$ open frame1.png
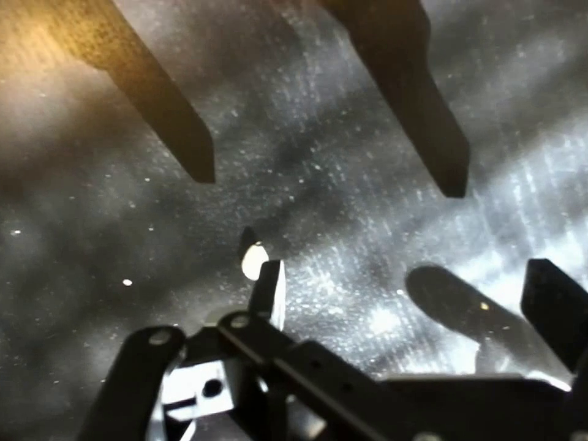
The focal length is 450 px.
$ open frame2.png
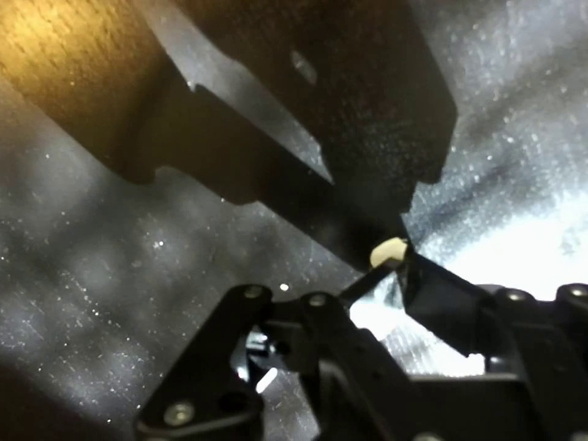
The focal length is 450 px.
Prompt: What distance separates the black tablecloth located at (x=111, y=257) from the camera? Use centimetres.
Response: 16.7

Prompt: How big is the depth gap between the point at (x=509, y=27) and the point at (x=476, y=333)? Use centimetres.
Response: 2.9

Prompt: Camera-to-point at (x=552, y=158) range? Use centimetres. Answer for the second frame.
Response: 14.3

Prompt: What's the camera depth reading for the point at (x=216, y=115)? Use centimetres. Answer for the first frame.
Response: 16.7

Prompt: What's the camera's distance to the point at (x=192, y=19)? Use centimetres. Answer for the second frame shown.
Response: 13.2

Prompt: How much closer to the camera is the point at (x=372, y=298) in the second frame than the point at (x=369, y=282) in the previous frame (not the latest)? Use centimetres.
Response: 5.0

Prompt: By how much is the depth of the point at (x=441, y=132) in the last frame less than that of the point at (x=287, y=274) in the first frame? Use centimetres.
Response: 4.6

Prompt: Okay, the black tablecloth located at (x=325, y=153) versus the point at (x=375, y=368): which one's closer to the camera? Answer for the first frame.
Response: black tablecloth located at (x=325, y=153)

